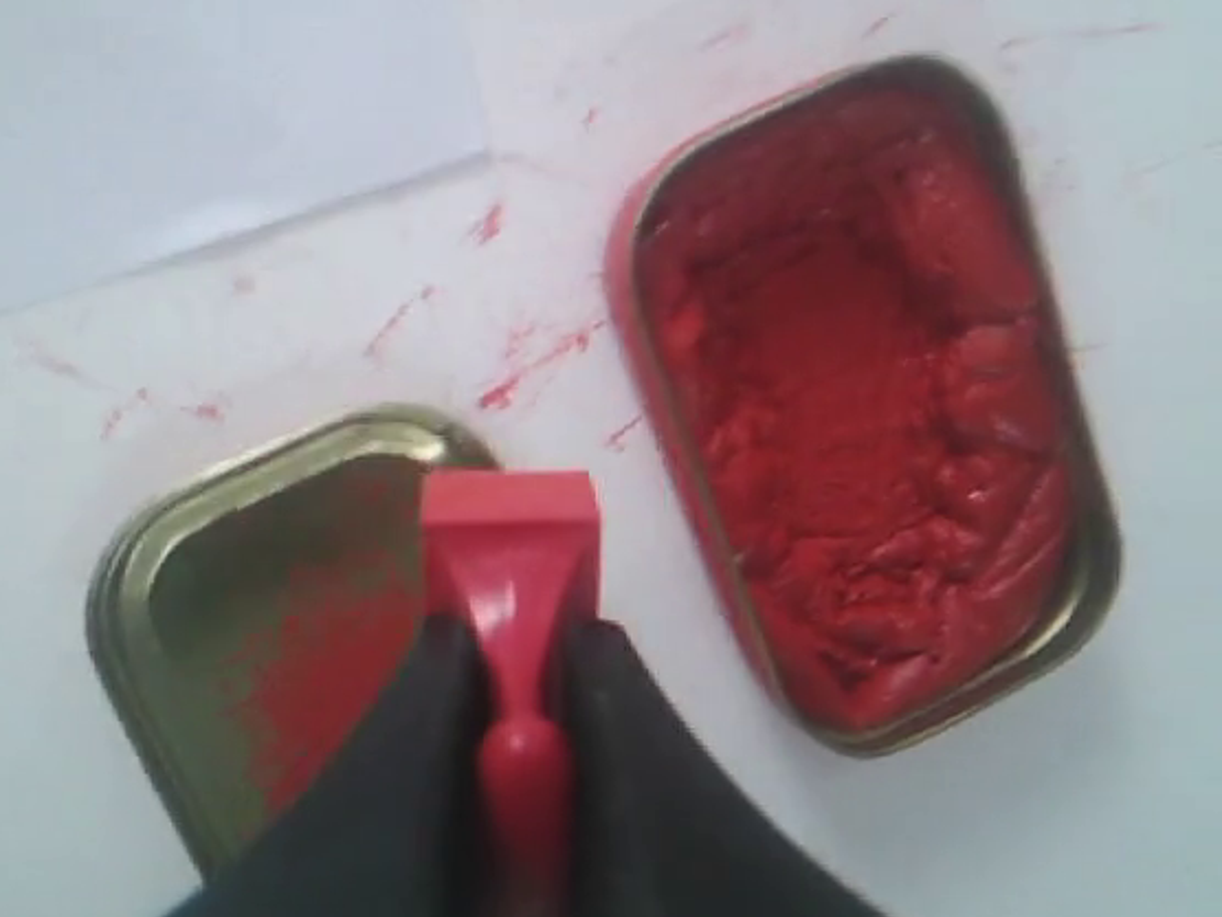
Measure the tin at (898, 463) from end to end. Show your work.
Actual span: about 13.6 cm
Opposite edges: (764, 105), (988, 703)
Span in the image = sqrt((988 - 764)^2 + (703 - 105)^2) = 639 px
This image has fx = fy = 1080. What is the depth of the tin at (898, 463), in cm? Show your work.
Distance from the camera = focal length * actual span / span in the image = 1080 * 13.6 / 639 = 23.0 cm
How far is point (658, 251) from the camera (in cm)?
20.7
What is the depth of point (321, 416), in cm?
21.7
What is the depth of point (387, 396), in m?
0.219
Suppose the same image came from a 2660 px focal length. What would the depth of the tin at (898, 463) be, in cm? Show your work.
Distance from the camera = focal length * actual span / span in the image = 2660 * 13.6 / 639 = 56.6 cm
